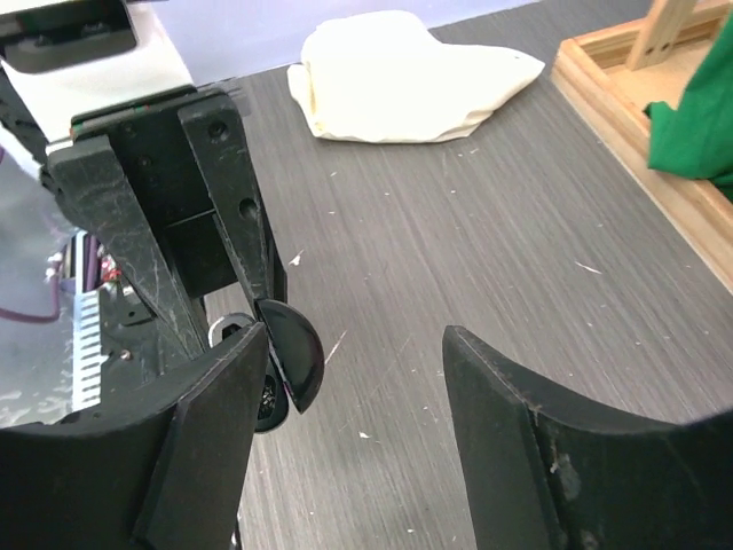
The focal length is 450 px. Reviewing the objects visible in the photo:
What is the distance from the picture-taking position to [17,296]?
1.538 ft

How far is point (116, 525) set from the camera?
0.065m

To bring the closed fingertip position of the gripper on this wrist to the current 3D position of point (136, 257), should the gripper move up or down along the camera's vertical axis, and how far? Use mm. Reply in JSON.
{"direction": "up", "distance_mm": 27}

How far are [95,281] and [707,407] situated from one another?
0.587m

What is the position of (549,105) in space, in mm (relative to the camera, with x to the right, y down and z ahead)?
(233, -215, 551)

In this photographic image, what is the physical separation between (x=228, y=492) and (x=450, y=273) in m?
0.365

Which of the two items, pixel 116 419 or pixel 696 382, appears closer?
pixel 116 419

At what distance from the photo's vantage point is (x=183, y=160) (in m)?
0.184

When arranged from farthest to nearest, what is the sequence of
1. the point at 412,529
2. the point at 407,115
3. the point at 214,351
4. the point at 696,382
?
the point at 407,115 > the point at 696,382 > the point at 412,529 > the point at 214,351

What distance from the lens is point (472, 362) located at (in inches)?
4.41

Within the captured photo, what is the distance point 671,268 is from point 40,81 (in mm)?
502

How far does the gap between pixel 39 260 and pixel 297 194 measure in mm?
292

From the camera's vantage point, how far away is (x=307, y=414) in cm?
39.1

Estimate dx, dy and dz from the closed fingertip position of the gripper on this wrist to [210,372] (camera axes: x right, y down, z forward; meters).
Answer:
(-0.031, 0.003, -0.049)

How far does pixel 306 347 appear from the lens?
0.166 meters

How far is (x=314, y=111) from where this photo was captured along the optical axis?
1.755 feet

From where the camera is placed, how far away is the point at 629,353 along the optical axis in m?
0.397

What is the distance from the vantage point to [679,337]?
400mm

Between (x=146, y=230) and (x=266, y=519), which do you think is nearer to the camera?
(x=146, y=230)

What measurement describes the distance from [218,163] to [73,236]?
16.69 inches

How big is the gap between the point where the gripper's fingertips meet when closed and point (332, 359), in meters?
0.271

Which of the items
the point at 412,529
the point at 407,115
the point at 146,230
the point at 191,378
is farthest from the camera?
the point at 407,115

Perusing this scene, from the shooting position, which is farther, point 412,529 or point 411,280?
point 411,280

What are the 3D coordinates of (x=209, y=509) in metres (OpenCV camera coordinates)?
(-0.033, 0.050, 0.097)

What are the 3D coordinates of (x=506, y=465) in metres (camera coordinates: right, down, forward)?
(0.028, 0.036, 0.087)

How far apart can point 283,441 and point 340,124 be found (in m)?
0.349

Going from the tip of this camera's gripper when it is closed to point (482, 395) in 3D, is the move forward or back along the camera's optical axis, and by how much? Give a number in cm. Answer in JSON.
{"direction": "back", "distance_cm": 4.7}
